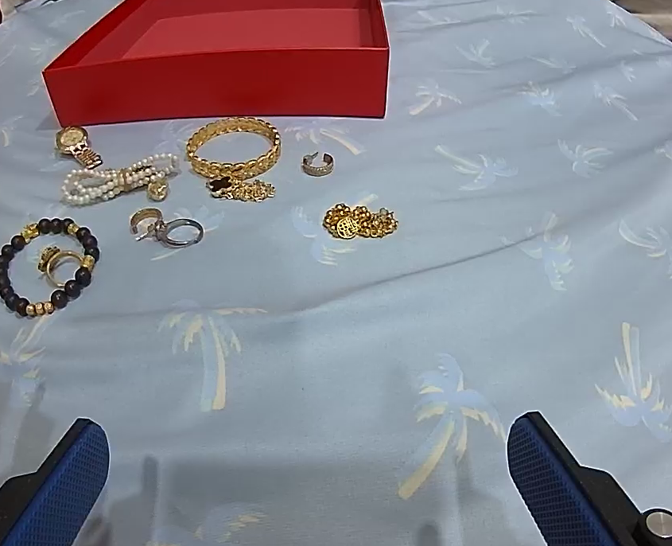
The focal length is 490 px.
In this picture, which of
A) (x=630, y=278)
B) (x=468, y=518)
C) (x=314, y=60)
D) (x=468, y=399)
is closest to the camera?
(x=468, y=518)

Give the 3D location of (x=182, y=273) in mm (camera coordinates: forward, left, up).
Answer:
(216, 69, 0)

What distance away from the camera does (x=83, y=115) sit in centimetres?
31.0

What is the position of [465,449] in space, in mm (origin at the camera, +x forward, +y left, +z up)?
(160, -46, -61)

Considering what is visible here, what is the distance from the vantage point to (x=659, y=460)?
15.2 centimetres

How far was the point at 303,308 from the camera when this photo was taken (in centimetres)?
20.2

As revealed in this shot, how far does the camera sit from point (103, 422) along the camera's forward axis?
16.3cm

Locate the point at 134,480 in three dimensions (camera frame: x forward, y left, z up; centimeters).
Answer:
(14.8, 6.9, -7.1)

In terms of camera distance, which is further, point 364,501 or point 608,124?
point 608,124

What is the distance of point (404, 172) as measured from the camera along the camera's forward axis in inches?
10.68

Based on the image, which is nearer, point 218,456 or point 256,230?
point 218,456

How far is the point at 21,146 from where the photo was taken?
11.90 inches

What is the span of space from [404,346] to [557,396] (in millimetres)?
64

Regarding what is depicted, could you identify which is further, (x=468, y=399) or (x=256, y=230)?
(x=256, y=230)

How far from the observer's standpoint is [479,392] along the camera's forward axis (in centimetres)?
17.5

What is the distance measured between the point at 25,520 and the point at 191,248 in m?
0.173

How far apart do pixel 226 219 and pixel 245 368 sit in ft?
0.296

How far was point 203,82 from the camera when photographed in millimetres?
294

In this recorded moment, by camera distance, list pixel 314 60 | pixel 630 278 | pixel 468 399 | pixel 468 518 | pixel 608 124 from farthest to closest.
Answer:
pixel 608 124 → pixel 314 60 → pixel 630 278 → pixel 468 399 → pixel 468 518

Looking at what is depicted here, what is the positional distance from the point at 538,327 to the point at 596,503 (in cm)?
13.1

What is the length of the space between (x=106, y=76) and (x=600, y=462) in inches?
13.76

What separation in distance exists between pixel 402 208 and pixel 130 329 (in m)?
0.144

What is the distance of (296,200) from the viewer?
0.253 m
